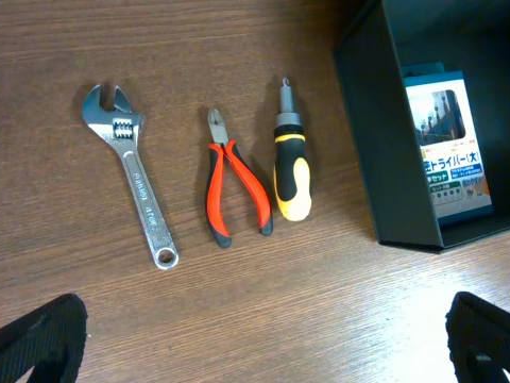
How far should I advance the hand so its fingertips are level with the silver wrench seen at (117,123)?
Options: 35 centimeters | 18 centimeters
18 centimeters

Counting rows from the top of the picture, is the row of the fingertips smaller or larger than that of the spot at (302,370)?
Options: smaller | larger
smaller

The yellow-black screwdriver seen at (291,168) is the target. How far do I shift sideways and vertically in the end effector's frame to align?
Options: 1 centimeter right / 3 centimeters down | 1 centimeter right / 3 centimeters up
1 centimeter right / 3 centimeters down

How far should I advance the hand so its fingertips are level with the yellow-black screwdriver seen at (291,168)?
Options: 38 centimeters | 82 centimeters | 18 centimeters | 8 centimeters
18 centimeters

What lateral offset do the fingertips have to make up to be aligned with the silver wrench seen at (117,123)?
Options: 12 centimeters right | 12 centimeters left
12 centimeters left

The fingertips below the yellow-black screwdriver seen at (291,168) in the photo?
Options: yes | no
yes

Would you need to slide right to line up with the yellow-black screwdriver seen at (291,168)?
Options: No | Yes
Yes

